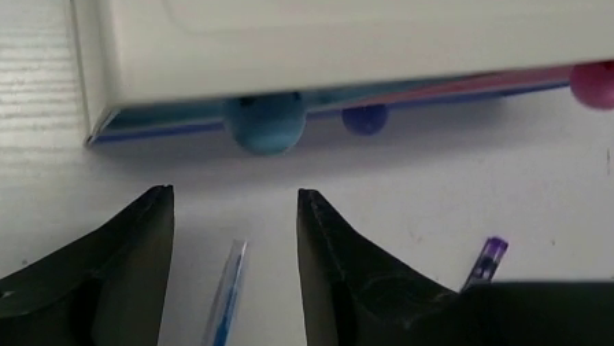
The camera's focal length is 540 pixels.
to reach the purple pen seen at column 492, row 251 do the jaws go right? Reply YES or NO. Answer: YES
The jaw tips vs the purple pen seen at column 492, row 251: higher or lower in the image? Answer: higher
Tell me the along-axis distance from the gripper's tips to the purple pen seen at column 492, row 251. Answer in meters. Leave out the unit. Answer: 0.054
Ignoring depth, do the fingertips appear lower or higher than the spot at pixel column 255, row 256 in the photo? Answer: higher
